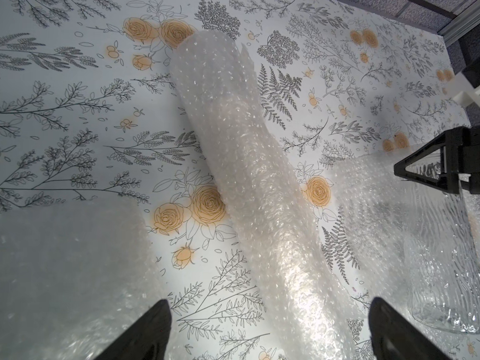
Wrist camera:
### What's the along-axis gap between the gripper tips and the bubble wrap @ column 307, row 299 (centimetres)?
6.0 cm.

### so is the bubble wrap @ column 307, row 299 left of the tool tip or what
No.

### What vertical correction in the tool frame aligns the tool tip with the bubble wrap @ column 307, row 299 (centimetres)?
7.5 cm down.

